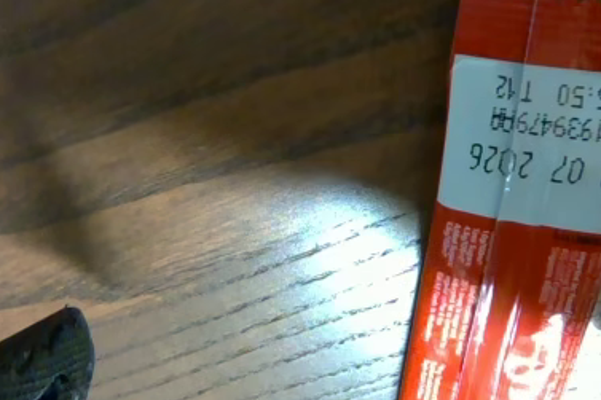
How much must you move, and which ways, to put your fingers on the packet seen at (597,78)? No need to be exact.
right 4 centimetres; up 5 centimetres; forward 0 centimetres

